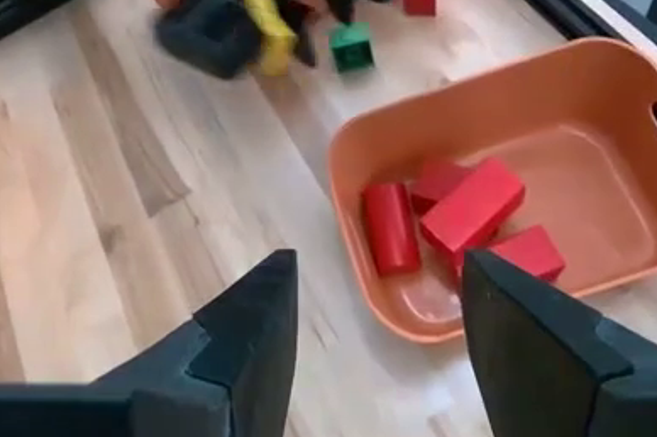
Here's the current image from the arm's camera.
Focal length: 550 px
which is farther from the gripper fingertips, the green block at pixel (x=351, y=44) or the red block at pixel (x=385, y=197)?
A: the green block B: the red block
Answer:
A
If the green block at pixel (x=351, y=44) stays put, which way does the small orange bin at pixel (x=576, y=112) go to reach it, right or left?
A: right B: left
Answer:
B
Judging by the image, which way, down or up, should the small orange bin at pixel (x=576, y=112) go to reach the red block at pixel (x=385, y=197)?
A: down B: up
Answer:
A
